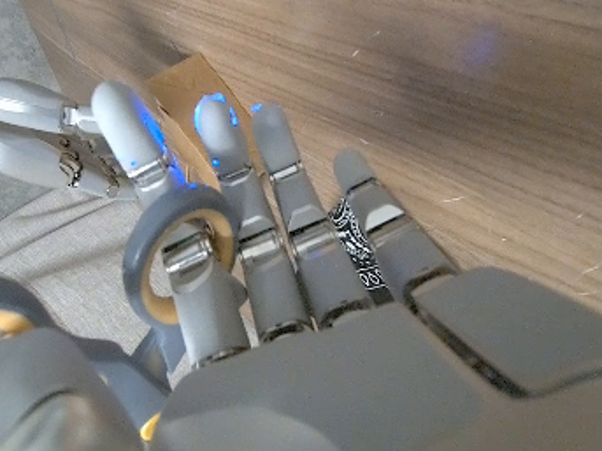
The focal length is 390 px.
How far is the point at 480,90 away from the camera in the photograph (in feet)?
0.666

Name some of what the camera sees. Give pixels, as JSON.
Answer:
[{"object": "scissors", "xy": [188, 251]}]

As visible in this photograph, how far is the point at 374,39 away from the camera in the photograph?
22.5cm

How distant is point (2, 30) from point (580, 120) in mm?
935

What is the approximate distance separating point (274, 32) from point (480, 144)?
14.8cm

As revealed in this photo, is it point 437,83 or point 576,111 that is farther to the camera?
point 437,83

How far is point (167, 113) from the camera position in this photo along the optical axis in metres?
0.319

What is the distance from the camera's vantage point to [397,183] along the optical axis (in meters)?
0.270

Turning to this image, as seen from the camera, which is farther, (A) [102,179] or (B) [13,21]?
(B) [13,21]

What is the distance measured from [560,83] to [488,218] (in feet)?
0.249

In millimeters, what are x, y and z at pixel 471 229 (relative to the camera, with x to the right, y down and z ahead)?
(96, 2, 249)

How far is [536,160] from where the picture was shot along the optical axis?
0.204 metres

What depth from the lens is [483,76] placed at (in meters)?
0.198

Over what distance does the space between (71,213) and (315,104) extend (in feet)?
2.712

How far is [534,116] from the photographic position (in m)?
0.194

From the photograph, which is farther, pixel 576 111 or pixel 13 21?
pixel 13 21

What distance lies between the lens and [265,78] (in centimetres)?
30.5

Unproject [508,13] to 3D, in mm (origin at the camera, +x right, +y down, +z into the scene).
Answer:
(81, -79, 179)
